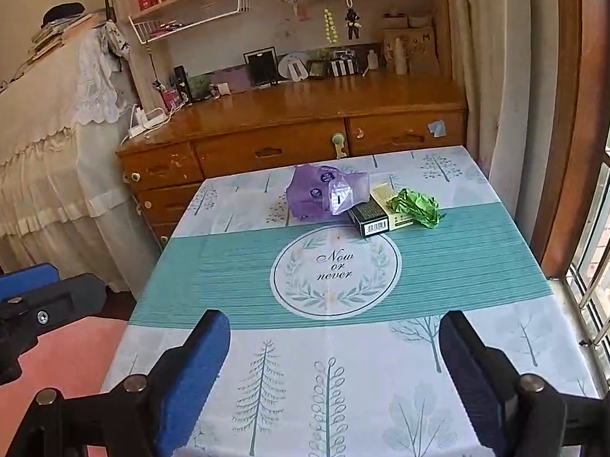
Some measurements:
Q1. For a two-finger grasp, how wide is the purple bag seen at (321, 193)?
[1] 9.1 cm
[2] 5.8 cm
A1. [1] 9.1 cm

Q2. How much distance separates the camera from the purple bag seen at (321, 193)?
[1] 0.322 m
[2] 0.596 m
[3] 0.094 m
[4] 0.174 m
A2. [2] 0.596 m

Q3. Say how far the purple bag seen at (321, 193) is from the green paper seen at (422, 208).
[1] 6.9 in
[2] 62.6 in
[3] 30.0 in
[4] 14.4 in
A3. [1] 6.9 in

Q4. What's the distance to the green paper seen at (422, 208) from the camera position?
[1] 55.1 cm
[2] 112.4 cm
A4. [1] 55.1 cm

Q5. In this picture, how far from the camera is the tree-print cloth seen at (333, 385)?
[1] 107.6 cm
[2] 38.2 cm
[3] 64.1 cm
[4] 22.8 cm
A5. [2] 38.2 cm

